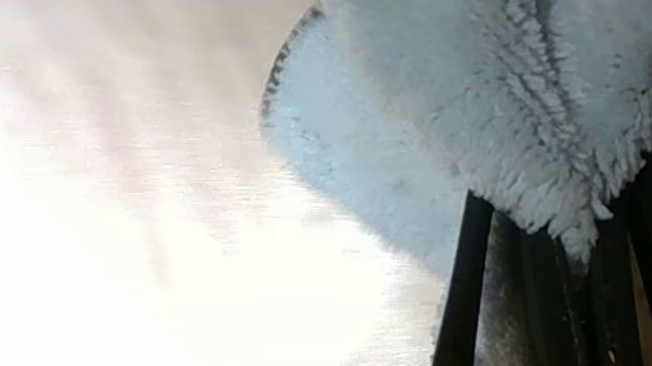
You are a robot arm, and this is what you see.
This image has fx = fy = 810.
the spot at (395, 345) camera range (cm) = 23.3
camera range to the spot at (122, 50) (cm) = 26.4
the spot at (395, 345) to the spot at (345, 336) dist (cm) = 1.5
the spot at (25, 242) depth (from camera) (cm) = 26.9
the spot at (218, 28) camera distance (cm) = 25.5
